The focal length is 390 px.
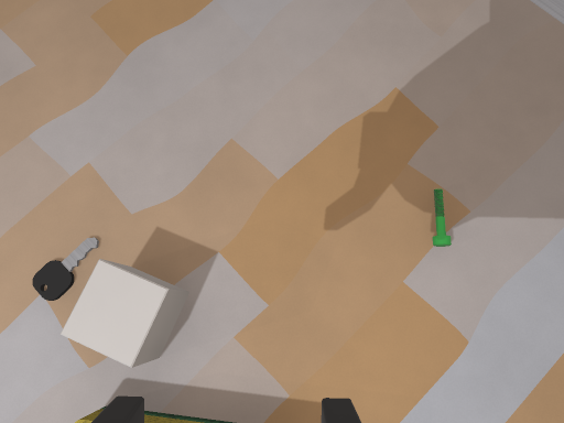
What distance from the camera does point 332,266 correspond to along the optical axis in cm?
21.8

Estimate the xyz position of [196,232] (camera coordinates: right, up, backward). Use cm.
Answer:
(-5.0, -1.3, -22.6)

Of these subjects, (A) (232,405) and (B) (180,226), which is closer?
(A) (232,405)

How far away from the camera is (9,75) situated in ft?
0.84

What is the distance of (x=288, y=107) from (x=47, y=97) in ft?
0.51

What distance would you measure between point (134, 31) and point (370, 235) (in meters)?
0.21

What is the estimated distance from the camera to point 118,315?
179 millimetres

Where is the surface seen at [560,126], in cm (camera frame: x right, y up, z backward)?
(16.8, 5.1, -23.4)

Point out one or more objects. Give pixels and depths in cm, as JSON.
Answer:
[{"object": "key", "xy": [61, 272], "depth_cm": 22.0}, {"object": "block", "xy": [125, 313], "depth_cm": 17.9}, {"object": "bolt", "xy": [440, 219], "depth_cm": 21.5}]

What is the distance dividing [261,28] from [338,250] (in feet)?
0.51

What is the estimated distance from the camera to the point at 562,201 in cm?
22.3

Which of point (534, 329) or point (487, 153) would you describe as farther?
point (487, 153)

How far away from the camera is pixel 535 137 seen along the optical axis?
0.763ft

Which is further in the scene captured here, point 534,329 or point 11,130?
point 11,130

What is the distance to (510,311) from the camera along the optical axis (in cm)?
20.9

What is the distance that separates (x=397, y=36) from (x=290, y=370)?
21.6 centimetres

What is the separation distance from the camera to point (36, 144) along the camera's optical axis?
0.24 metres

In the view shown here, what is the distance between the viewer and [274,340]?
210 millimetres
